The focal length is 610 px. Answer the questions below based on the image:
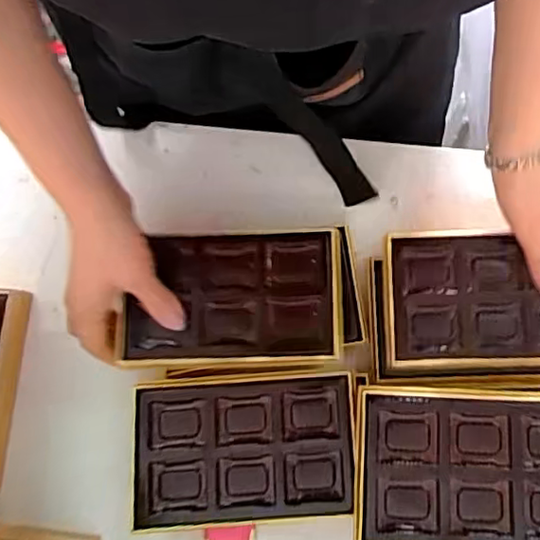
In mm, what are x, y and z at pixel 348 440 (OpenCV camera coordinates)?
(59, 124, 457)

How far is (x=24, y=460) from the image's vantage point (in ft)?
1.807

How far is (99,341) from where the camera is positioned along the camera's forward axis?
1.536ft

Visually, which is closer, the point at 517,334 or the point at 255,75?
the point at 255,75

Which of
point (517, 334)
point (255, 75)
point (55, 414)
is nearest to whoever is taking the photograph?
point (255, 75)

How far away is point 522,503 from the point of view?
1.343 feet

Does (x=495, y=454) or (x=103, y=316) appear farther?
(x=103, y=316)

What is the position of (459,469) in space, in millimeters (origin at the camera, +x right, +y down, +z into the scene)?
(130, 135, 417)

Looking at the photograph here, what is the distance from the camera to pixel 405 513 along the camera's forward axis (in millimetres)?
417

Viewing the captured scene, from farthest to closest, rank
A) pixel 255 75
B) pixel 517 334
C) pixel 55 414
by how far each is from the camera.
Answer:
pixel 55 414 → pixel 517 334 → pixel 255 75

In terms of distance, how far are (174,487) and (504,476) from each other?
0.774 feet

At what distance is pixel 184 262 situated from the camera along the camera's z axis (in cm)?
48.6

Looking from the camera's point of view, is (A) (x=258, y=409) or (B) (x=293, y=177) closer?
(A) (x=258, y=409)

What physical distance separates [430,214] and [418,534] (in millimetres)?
262

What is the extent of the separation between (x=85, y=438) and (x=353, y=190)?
0.309 meters

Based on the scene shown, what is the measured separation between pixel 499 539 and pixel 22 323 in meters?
0.412

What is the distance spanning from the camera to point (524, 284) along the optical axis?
0.455 m

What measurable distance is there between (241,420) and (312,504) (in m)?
0.079

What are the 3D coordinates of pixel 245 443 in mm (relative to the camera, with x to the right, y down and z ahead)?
(-16, 127, 469)

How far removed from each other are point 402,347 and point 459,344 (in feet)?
0.145

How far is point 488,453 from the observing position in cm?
41.7

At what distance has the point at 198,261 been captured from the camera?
488 millimetres

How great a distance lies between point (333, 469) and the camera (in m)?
0.461
